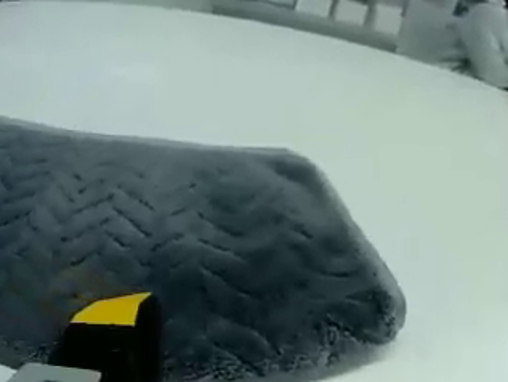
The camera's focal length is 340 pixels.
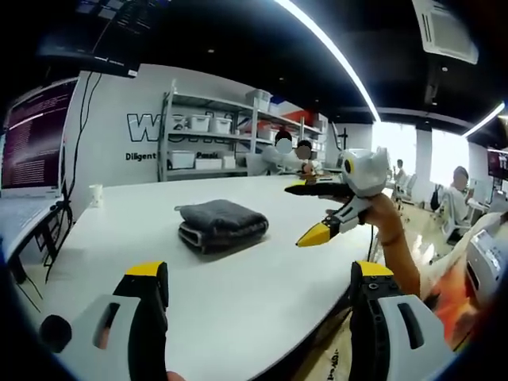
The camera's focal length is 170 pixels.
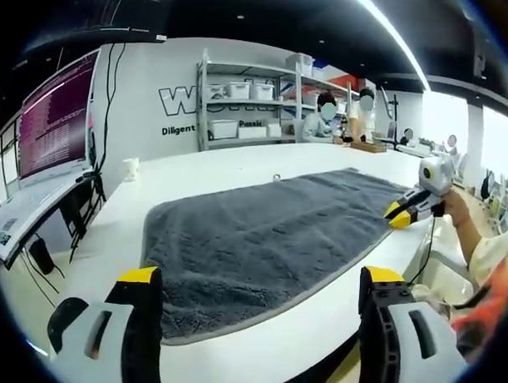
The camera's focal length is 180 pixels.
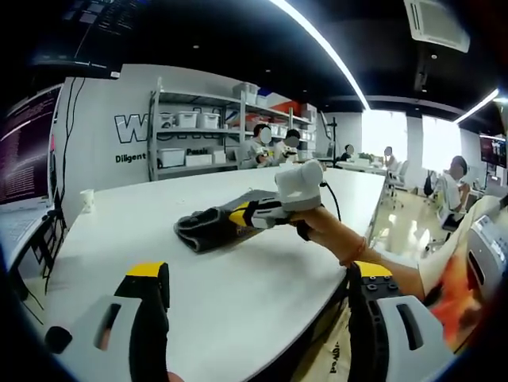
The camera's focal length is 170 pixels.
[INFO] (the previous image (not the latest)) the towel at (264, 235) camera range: 10.3in.
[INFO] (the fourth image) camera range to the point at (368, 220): 17.8in.
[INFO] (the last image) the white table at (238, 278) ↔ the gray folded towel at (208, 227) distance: 5.0in.
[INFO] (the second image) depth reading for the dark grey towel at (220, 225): 12.6in.
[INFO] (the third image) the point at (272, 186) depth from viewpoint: 18.1in.
